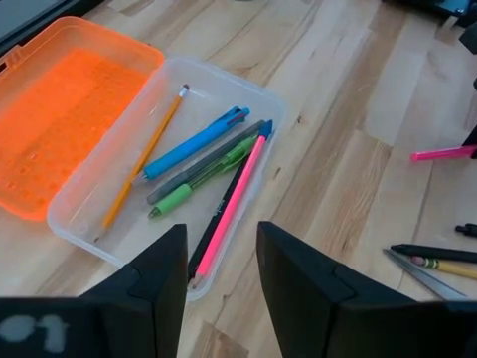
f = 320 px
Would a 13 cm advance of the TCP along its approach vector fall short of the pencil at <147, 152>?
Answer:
Yes
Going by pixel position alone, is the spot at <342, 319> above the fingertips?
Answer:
No.
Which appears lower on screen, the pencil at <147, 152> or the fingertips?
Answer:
The fingertips are lower in the picture.
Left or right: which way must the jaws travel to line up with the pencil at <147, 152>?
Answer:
Left for the pencil at <147, 152>.
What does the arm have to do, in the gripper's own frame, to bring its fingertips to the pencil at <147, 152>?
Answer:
Move the gripper 5.7 cm left, 2.2 cm down and 19.8 cm forward.
